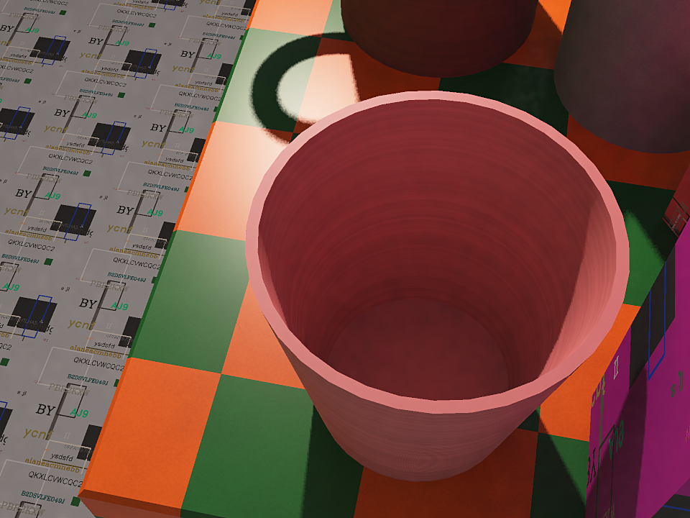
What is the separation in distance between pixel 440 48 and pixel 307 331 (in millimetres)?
138

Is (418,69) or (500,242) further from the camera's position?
(418,69)

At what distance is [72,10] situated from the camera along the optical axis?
5.297ft

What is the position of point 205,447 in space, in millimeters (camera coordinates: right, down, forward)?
(-43, 58, 282)

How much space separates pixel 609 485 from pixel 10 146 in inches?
54.15

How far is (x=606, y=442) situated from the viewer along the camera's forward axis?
0.25 meters

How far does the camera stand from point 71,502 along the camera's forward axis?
1.15m

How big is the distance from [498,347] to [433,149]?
0.249ft

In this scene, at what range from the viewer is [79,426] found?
1.20 meters

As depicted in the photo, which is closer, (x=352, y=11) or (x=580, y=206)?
(x=580, y=206)

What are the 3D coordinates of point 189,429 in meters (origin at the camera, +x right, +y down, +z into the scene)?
(-0.049, 0.053, 0.285)

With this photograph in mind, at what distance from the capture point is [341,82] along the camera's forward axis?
361 mm

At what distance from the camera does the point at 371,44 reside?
1.188 feet

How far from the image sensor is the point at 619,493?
0.23 metres

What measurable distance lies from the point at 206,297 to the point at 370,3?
0.420 feet

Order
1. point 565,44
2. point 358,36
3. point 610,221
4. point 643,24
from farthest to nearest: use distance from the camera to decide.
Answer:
1. point 358,36
2. point 565,44
3. point 643,24
4. point 610,221

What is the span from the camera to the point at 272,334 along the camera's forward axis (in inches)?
11.91
